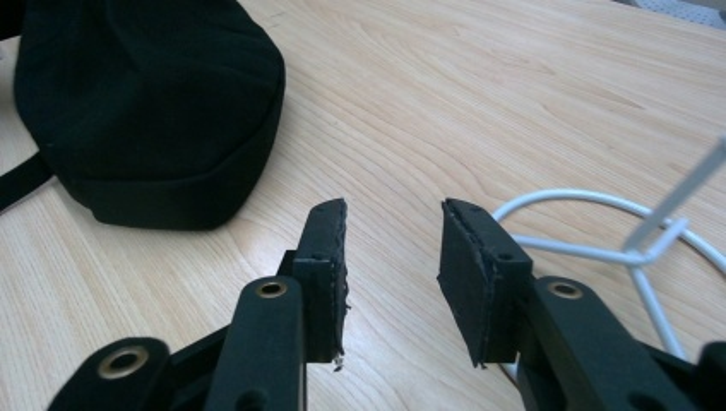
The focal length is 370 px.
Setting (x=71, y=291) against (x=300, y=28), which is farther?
(x=300, y=28)

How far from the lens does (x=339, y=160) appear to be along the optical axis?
24.8cm

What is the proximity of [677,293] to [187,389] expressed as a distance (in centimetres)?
22.0

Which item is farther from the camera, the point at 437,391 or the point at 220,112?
the point at 220,112

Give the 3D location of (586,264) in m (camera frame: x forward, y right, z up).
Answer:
(0.193, 0.117, -0.031)

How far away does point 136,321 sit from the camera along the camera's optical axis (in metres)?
0.177

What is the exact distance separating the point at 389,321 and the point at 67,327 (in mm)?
152

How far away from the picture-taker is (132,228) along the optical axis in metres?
0.213

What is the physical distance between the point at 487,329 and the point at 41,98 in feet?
0.910

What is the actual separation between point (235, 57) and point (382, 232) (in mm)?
140

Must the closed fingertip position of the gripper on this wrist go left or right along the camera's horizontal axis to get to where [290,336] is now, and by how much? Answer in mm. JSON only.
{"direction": "left", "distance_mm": 20}

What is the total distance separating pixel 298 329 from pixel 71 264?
0.658 ft

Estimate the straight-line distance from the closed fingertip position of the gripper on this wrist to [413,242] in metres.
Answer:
0.095

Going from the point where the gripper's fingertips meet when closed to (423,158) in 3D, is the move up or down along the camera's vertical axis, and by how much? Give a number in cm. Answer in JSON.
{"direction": "up", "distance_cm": 3.8}

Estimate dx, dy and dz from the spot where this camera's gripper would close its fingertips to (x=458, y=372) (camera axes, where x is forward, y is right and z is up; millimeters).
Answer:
(47, 32, -66)

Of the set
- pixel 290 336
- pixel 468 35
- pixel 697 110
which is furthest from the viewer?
pixel 468 35

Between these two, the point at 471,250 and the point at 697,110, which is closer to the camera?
the point at 471,250

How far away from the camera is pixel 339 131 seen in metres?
0.268

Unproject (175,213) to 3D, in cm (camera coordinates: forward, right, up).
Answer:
(20.3, -10.2, -0.4)

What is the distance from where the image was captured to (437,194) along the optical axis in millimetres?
227

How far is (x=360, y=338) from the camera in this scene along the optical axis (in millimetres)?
170

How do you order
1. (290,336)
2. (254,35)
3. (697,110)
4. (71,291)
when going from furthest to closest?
(697,110) > (254,35) > (71,291) > (290,336)

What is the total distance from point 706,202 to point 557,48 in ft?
0.626

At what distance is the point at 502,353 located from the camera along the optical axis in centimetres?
7.9

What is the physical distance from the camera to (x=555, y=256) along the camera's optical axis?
0.646ft

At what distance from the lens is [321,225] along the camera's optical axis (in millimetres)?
90

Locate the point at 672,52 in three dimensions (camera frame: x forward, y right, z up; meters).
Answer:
(0.337, 0.282, 0.139)
